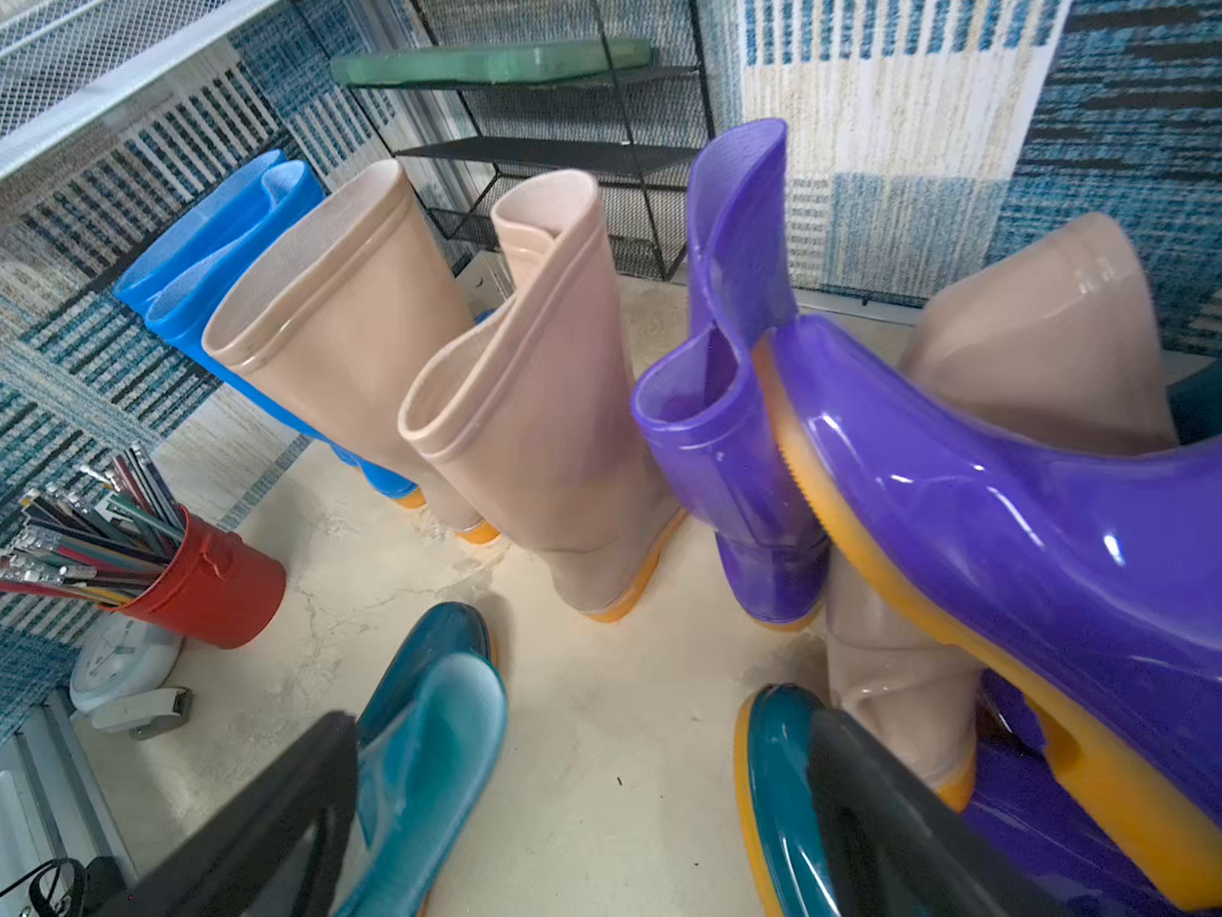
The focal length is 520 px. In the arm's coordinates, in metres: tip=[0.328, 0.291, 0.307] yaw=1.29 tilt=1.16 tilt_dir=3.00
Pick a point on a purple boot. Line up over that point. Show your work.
Purple boot: at (696, 396)
Where the gripper would land: (723, 851)
Gap right in the picture ≈ 0.029 m (measured parallel to the ground, though from here the point appears left of the landing spot)
Gap up in the picture ≈ 0.105 m
Picture right, in the arm's axes = (cos(yaw), sin(yaw)) = (cos(1.29), sin(1.29)) = (0.277, 0.961)
Picture up, in the arm's axes = (-sin(yaw), cos(yaw)) = (-0.961, 0.277)
Move = gap right × picture right + gap up × picture up = 0.029 × (0.277, 0.961) + 0.105 × (-0.961, 0.277) = (-0.093, 0.057) m
Target = tip + move = (0.328, 0.291) + (-0.093, 0.057) = (0.235, 0.348) m
Distance to move = √((-0.093)² + 0.057²) = 0.109 m
Lined up before the move (within 0.02 m)? 0.109 ≥ 0.02, so no
